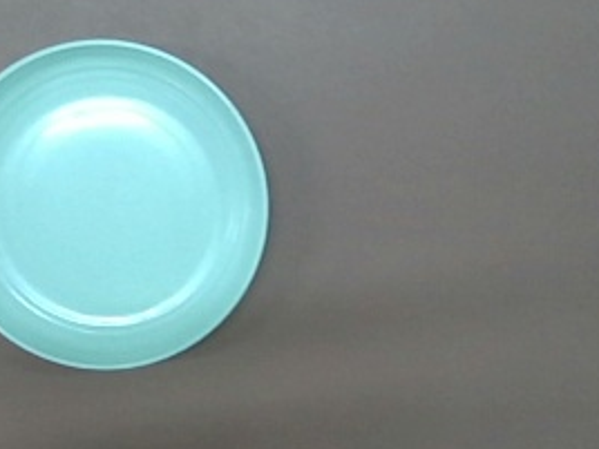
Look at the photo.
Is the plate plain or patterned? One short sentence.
The plate is plain, with no printed pattern.
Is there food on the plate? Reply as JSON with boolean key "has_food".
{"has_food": false}
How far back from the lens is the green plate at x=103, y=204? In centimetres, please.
52.7 cm
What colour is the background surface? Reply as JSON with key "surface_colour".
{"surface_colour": "grey"}
